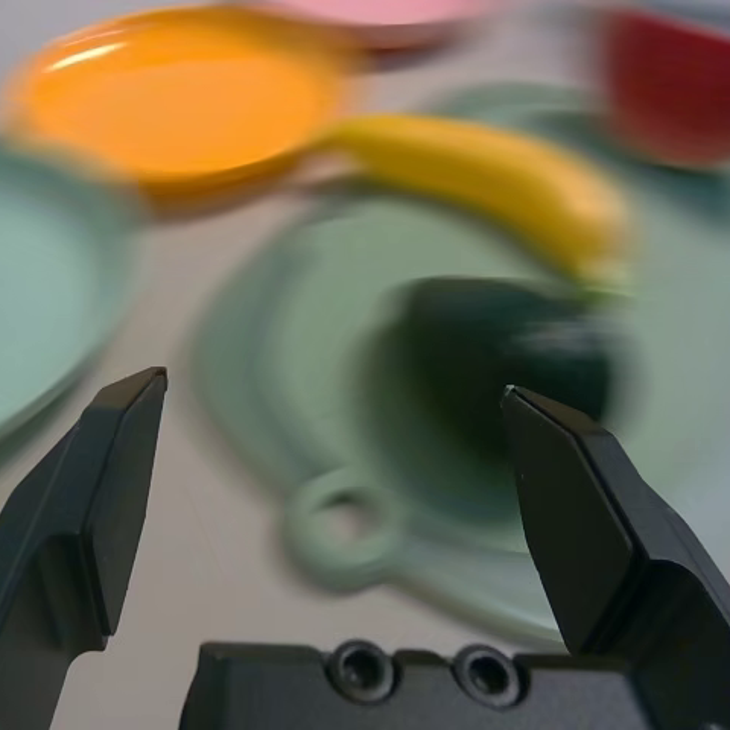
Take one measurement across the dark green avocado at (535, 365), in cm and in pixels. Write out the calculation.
True size ≈ 6.7 cm
Opposite edges: (406, 365), (612, 365)
Size in the image = 612 − 406 = 206 px
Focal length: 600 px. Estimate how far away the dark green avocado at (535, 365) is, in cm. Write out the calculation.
Distance = focal length × true size / size in the image = 600 × 6.7 / 206 = 19.5 cm
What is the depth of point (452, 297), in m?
0.208
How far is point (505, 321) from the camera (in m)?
0.190
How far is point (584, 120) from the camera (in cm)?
34.9
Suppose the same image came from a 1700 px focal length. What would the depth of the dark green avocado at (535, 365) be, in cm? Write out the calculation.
Distance = focal length × true size / size in the image = 1700 × 6.7 / 206 = 55.3 cm
